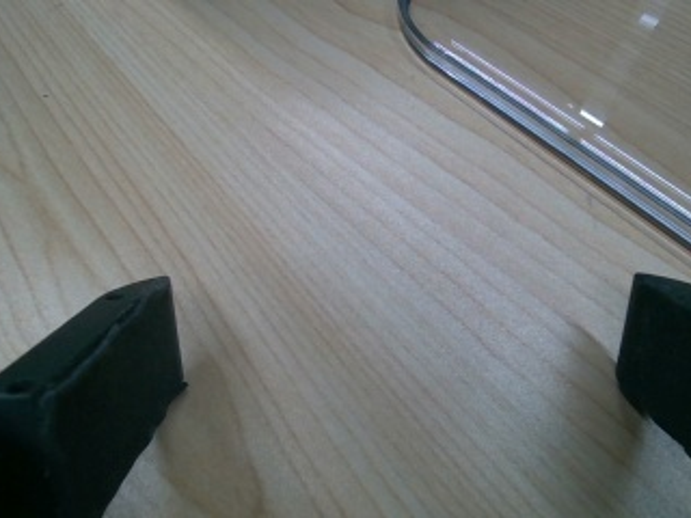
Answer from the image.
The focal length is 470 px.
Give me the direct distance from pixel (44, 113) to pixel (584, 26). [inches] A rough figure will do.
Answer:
6 in
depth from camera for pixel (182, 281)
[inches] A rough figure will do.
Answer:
4 in
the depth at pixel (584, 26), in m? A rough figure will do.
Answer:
0.14 m
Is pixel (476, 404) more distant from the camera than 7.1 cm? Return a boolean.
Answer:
true
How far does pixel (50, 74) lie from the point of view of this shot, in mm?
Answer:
140 mm
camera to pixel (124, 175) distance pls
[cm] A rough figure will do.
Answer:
12 cm
